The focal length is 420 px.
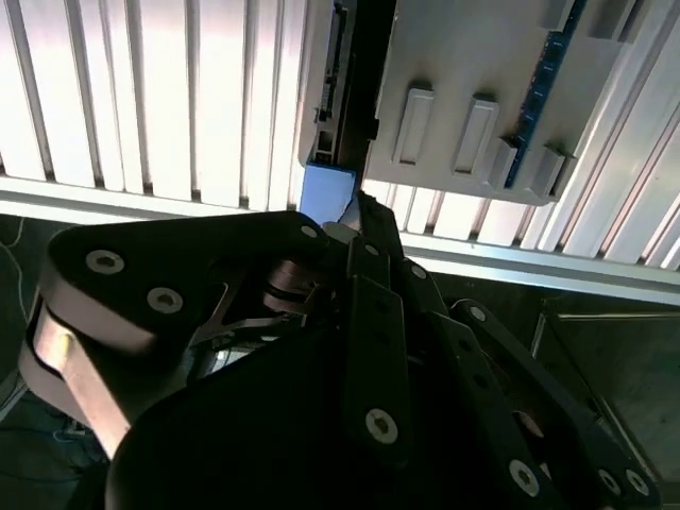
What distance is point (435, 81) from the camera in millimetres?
292

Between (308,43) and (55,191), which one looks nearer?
(308,43)

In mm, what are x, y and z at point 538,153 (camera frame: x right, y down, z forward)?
(151, -75, 315)

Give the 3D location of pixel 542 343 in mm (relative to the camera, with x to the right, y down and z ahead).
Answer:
(634, 284, 1301)

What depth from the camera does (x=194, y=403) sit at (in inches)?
2.47

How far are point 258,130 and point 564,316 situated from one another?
1.208 m

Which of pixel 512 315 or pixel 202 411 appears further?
pixel 512 315

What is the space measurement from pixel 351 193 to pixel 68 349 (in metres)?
0.122

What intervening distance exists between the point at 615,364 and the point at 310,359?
1611 mm

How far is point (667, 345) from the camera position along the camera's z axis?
1318mm

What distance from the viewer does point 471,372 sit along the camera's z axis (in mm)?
84

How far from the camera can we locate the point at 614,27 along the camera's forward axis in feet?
0.837

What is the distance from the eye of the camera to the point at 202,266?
8.5cm

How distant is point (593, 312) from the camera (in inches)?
48.98

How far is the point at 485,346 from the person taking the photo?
11.1 cm

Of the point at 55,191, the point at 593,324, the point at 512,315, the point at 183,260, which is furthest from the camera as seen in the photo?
the point at 512,315

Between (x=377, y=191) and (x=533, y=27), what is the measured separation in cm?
15.5

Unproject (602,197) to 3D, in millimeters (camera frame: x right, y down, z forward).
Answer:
(217, -46, 343)

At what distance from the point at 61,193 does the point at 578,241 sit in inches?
17.55

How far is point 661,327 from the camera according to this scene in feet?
4.200

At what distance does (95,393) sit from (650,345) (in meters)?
1.642

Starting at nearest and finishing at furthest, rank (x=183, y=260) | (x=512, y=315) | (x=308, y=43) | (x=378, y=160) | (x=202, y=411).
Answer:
(x=202, y=411)
(x=183, y=260)
(x=308, y=43)
(x=378, y=160)
(x=512, y=315)

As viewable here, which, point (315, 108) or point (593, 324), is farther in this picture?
point (593, 324)
